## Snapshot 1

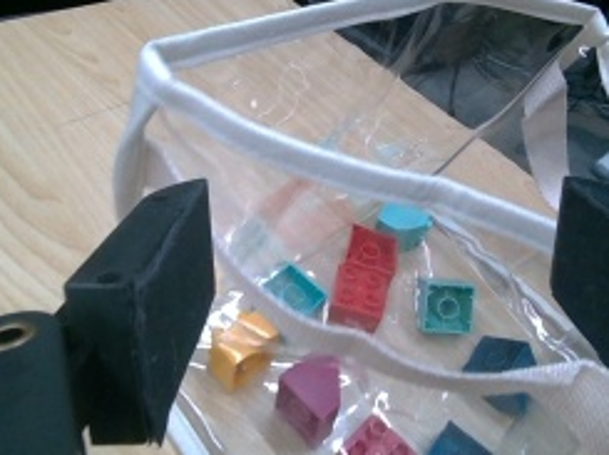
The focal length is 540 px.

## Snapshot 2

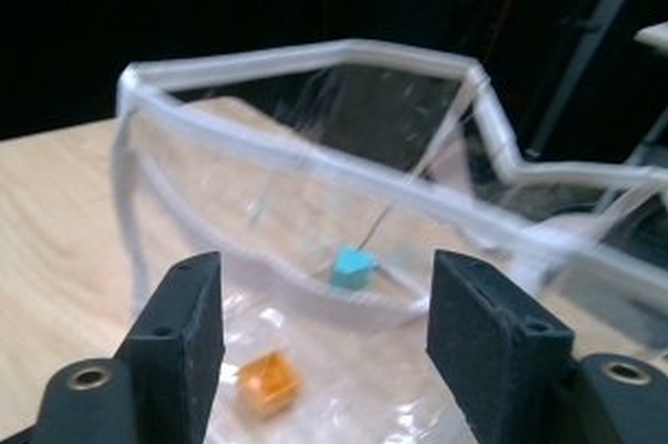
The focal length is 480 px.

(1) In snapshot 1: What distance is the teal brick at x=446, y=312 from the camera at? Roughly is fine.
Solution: 35cm
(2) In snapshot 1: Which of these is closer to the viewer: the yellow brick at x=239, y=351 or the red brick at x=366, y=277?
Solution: The yellow brick
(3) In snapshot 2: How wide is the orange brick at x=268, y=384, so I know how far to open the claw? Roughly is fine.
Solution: 4cm
